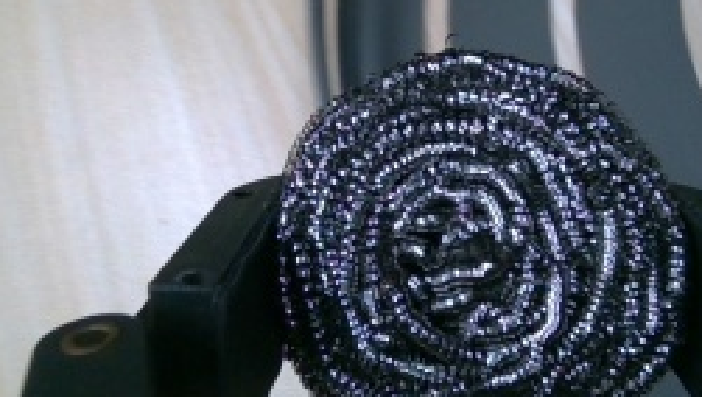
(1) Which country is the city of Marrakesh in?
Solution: Marrakesh is in Morocco.
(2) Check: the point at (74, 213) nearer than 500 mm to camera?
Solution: yes
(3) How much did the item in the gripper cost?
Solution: The photo can't tell me that.
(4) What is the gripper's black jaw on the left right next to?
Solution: A coiled metal scourer.
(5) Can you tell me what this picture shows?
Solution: A round, shiny metal scourer is held between black gripper parts, with a pale surface and a dark grey area behind it.
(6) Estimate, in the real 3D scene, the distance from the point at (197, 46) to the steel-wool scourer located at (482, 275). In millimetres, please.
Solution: 169 mm
